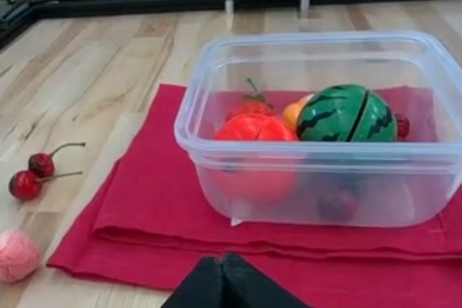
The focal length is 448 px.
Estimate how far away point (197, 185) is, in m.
0.316
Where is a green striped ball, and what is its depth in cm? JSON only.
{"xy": [346, 115], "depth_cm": 26.8}
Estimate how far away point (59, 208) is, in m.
0.323
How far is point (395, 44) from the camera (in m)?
0.335
